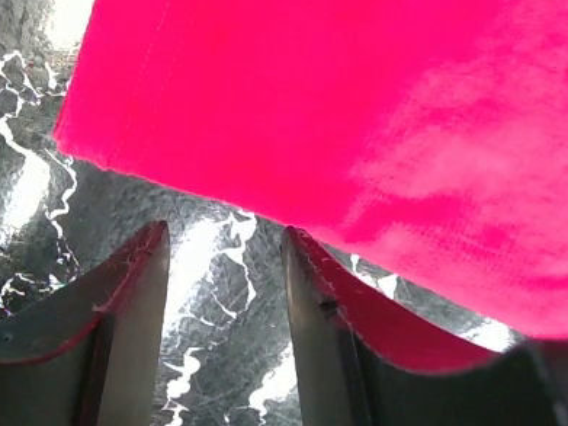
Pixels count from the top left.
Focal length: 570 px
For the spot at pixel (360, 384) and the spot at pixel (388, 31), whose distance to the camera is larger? The spot at pixel (388, 31)
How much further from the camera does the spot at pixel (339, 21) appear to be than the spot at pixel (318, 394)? 3.1 cm
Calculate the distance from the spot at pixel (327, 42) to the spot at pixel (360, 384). 8.7 cm
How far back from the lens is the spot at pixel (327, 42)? 13.1 cm
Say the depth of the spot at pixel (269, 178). 14.8 cm
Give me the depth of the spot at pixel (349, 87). 13.8 cm
